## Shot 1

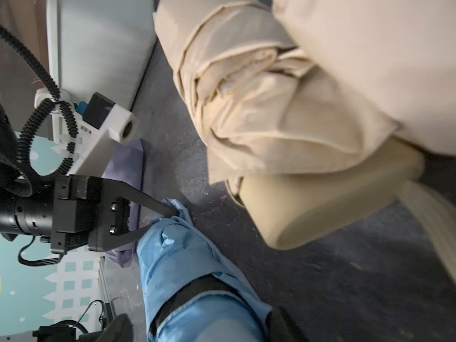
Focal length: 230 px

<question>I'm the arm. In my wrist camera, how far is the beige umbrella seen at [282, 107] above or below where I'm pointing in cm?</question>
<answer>up by 8 cm</answer>
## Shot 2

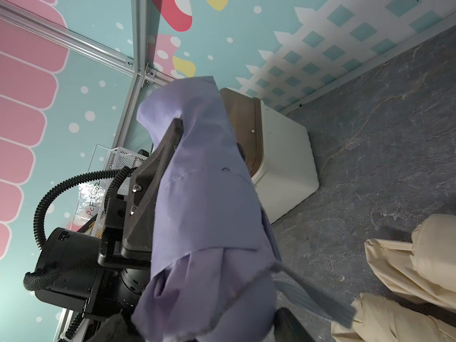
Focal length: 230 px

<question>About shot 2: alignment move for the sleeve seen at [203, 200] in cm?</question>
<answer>right by 0 cm, up by 4 cm</answer>
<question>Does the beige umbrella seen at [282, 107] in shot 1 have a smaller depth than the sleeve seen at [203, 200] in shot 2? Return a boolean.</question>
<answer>true</answer>
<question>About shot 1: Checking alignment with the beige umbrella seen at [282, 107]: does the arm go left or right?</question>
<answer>right</answer>
